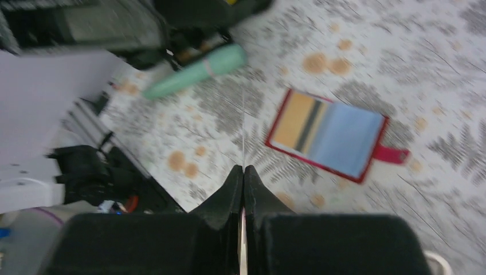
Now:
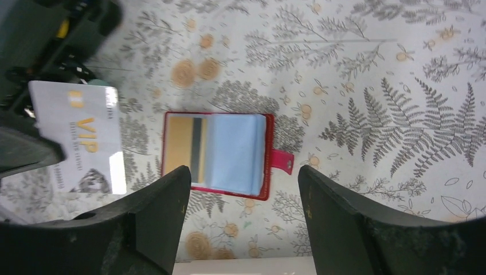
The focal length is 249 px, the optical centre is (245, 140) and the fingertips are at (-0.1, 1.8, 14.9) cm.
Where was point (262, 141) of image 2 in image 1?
[374, 136]
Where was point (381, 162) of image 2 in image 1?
[482, 184]
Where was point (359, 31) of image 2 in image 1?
out of view
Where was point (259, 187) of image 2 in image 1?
[360, 171]
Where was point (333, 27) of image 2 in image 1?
[467, 64]
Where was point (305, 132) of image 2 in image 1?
[414, 139]
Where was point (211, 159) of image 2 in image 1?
[321, 137]
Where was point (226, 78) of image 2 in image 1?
[353, 77]
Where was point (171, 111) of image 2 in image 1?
[294, 89]
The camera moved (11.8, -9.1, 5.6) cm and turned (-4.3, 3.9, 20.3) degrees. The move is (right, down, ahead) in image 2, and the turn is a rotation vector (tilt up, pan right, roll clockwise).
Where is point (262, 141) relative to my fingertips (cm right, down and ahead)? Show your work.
In image 1: (374, 136)
Lens distortion: small
Without the rotation = (374, 136) rotated by (4.3, -3.9, -20.3) degrees = (342, 77)
Disparity in x = 342 - 262 = 80 px
Pixels from centre = 342 - 245 = 97 px
Depth = (focal length * move right - pixels from centre * move ahead) / disparity = (249 * 11.8 - 97 * 5.6) / 80 = (2938.2 - 543.2) / 80 = 2395 / 80 = 29.9 cm
Right of the camera = (x - centre x) * depth / focal length = (262 - 245) * 29.9 / 249 = 2.0 cm
Down from the camera = (y - centre y) * depth / focal length = (141 - 140) * 29.9 / 249 = 0.1 cm
Offset = (right, down, depth) - fingertips = (2.0, 0.1, 29.9) - (-0.1, 1.8, 14.9) = (2.1, -1.7, 15.0) cm
Would closing now pinch that exact spot? no
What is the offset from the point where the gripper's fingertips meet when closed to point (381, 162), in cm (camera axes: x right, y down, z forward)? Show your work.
In image 1: (482, 184)
Lens distortion: small
Without the rotation = (482, 184) rotated by (4.3, -3.9, -20.3) degrees = (450, 86)
Disparity in y = 86 - 162 = -76 px
Pixels from centre = 86 - 140 = -54 px
Depth = (focal length * move down - pixels from centre * move ahead) / disparity = (249 * (-9.1) - (-54) * 5.6) / (-76) = (-2265.9 - (-302.4)) / (-76) = -1963.5 / (-76) = 25.8 cm
Right of the camera ≈ 14.2 cm
Down from the camera ≈ 2.3 cm
Offset = (right, down, depth) - fingertips = (14.2, 2.3, 25.8) - (-0.1, 1.8, 14.9) = (14.3, 0.5, 10.9) cm
Would closing now pinch that exact spot? no
